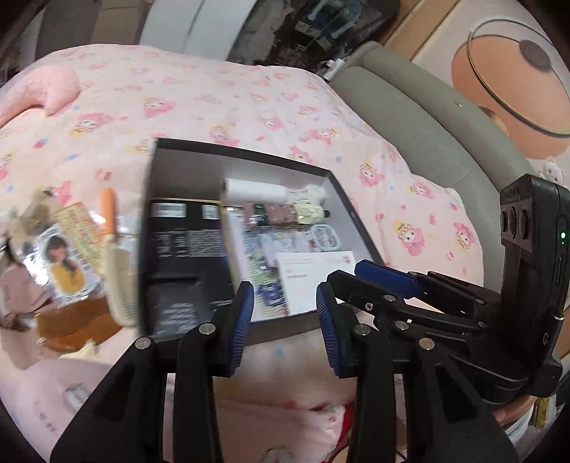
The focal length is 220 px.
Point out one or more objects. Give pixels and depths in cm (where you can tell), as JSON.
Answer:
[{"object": "comb", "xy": [119, 270], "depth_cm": 20.1}, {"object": "glossy photo packet", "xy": [60, 260]}]

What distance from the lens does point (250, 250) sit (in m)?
0.287

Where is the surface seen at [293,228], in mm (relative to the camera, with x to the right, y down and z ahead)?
(15, -6, 329)

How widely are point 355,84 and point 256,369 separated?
52.50 inches

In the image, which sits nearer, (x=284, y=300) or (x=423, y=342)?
(x=423, y=342)

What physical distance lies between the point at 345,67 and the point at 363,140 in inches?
35.13

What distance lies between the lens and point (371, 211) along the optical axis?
0.491m

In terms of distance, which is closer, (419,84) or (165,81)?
(165,81)

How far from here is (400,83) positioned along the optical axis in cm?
83.2

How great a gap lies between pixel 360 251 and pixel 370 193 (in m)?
0.260

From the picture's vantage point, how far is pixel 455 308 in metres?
0.118

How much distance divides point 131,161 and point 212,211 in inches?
6.90

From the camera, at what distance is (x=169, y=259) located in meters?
0.220

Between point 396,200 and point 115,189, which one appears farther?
point 396,200

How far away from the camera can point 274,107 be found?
66.1 centimetres

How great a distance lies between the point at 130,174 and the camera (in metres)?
0.276

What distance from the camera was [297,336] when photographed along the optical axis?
276 millimetres

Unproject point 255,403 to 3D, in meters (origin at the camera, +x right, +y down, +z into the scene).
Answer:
(-0.033, 0.202, 0.198)
